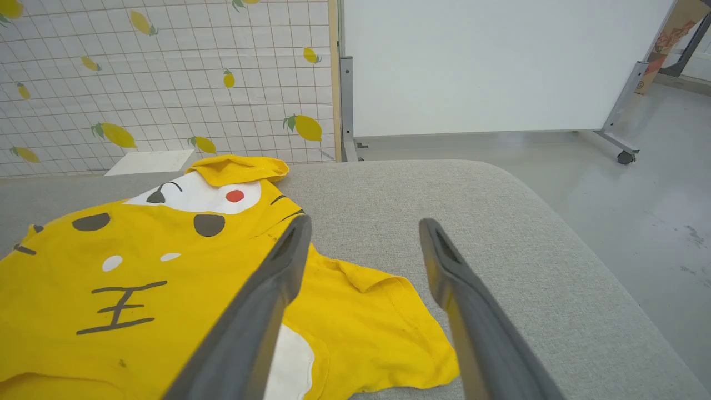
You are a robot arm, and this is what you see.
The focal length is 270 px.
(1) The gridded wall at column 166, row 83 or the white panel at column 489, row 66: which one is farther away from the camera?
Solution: white panel
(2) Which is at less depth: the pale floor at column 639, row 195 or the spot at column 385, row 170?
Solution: spot at column 385, row 170
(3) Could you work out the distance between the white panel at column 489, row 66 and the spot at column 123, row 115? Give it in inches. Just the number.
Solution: 46.9
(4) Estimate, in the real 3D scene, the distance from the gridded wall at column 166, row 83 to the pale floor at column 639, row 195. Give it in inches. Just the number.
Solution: 61.8
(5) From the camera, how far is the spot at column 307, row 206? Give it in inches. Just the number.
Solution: 13.1
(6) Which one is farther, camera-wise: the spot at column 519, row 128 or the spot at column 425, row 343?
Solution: spot at column 519, row 128
